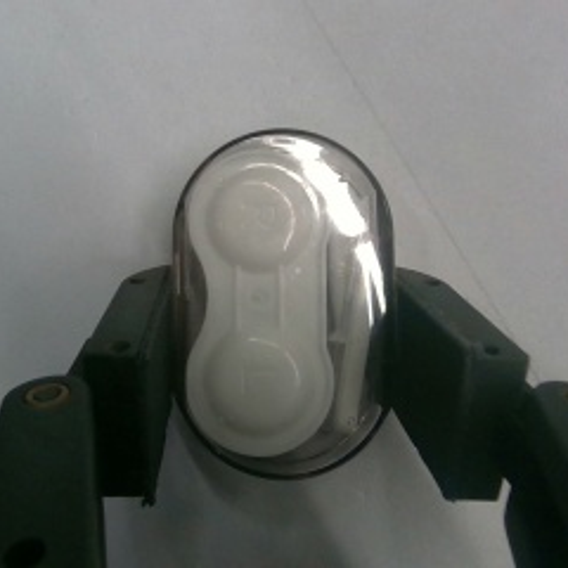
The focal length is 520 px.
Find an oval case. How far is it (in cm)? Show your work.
Location: (282, 306)
Opposite edges: (282, 131), (282, 476)
Size in pixels = 476 - 131 = 345 px
Physical size: about 5.9 cm
Distance = focal length * physical size / size in pixels = 520 * 5.9 / 345 = 8.9 cm
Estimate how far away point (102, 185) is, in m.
0.117
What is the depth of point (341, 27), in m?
0.119
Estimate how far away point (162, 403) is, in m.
0.083
